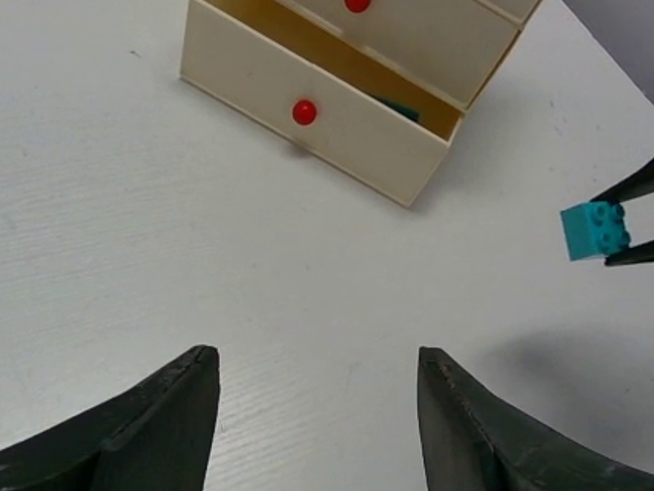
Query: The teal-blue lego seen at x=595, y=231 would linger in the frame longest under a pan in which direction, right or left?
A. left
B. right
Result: B
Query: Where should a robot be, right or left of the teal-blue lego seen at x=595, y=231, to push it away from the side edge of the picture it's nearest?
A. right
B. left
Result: A
